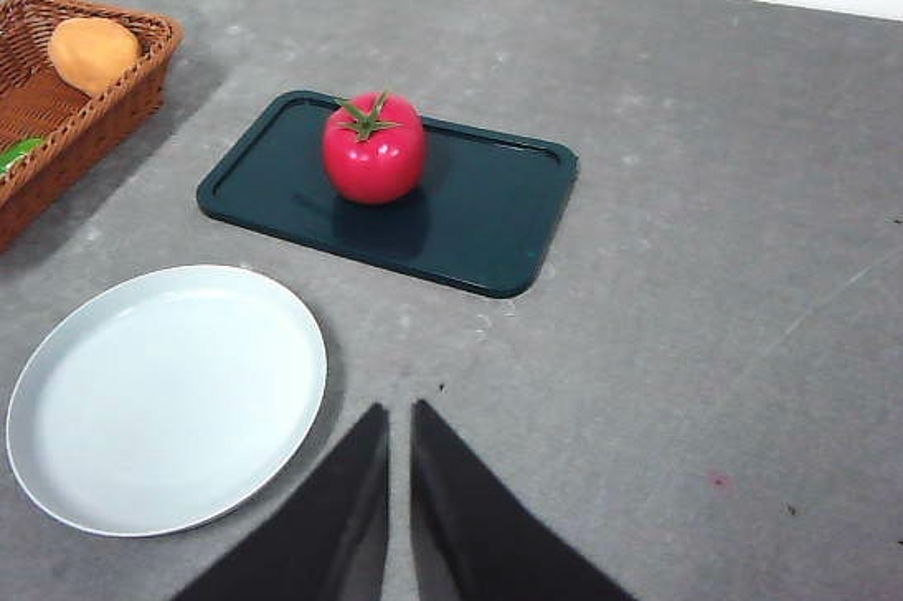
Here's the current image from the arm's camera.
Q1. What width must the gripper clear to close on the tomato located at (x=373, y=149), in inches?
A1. 2.9 in

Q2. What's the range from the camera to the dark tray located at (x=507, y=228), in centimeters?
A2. 53.3 cm

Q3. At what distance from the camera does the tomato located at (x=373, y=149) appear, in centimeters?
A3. 51.3 cm

